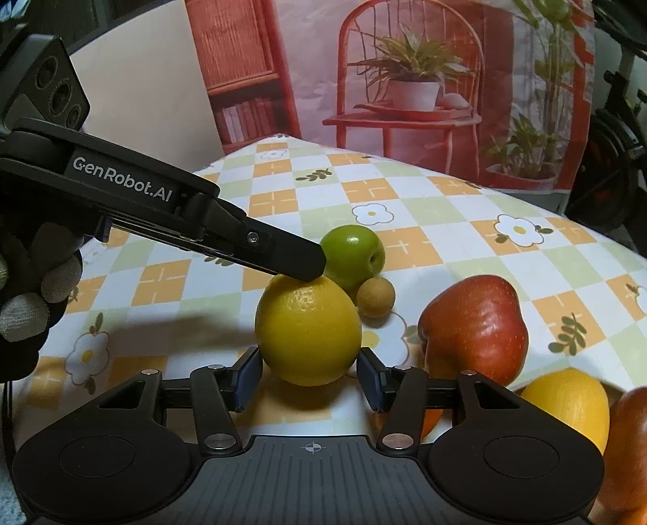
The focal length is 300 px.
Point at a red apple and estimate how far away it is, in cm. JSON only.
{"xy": [472, 327], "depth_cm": 12.2}
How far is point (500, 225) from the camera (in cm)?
25.5
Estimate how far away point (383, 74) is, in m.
0.602
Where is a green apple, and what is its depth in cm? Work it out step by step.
Position in the image: (354, 250)
Endpoints: (327, 233), (373, 275)
Span in the image = √((373 − 327)² + (275 − 233)²) = 62 px
True span ≈ 4.4 cm
Depth = focal length × true span / span in the image = 300 × 4.4 / 62 = 21.3 cm
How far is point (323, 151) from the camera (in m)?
0.440
